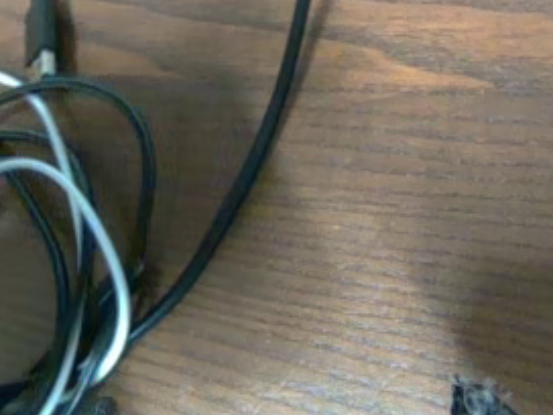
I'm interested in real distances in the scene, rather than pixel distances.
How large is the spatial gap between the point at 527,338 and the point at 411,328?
0.027 metres

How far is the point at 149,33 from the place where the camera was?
236mm

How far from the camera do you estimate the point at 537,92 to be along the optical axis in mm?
168

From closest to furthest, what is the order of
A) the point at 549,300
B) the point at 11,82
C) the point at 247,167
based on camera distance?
the point at 549,300
the point at 247,167
the point at 11,82

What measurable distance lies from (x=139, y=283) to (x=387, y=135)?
0.088m

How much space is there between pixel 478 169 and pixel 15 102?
17.9 cm

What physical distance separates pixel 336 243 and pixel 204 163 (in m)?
0.053

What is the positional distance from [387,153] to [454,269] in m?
0.037

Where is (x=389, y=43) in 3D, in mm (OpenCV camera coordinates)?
(33, -47, 191)

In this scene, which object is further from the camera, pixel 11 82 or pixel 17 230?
pixel 11 82

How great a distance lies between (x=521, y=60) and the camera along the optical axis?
17.3cm

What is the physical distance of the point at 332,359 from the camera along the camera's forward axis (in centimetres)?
17.0

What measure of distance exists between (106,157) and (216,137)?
4.4 centimetres

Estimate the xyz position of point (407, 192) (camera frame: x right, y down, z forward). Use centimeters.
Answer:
(3.5, -0.4, 17.5)

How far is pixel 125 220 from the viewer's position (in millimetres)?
215

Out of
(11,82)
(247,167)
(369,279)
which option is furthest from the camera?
(11,82)

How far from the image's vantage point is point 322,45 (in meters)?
0.202

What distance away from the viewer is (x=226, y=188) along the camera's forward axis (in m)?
0.201

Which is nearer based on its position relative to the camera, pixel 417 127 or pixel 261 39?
pixel 417 127

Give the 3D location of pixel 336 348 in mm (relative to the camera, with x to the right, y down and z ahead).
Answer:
(16, 37, 171)

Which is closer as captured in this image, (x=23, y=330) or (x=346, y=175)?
(x=346, y=175)

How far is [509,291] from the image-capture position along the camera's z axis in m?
0.156

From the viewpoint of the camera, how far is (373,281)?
0.172m
